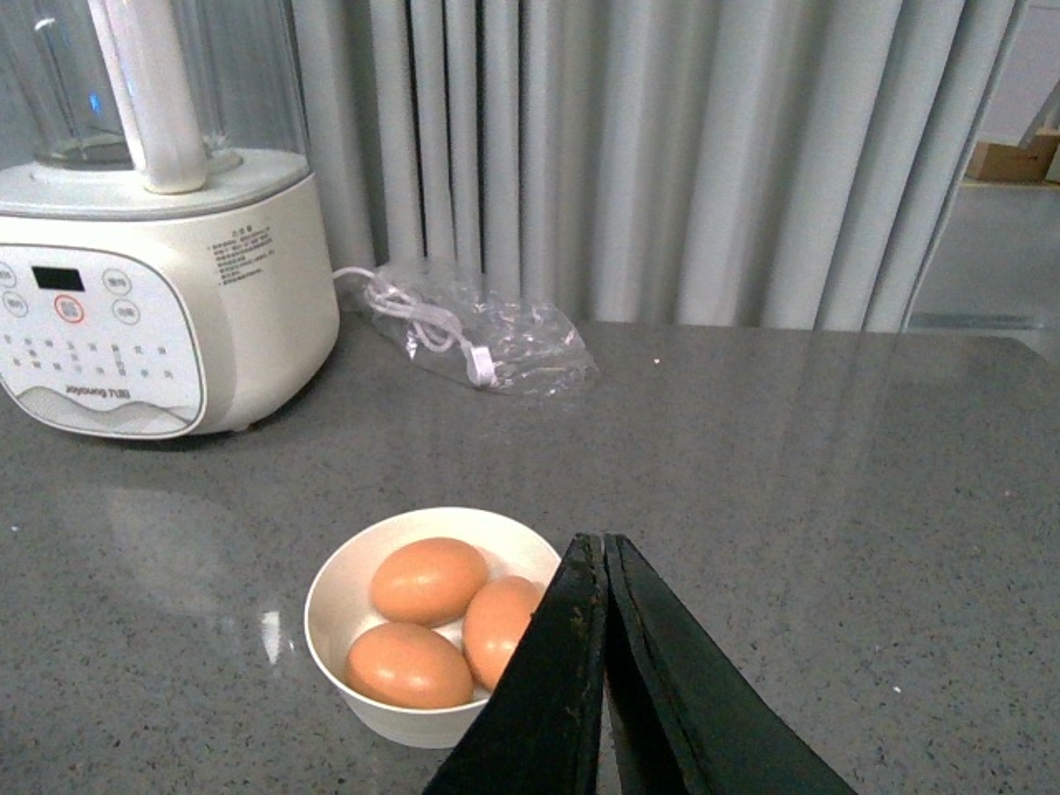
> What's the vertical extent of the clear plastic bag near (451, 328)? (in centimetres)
Approximately 5.5 centimeters
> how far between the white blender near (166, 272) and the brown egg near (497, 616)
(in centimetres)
Approximately 28.1 centimeters
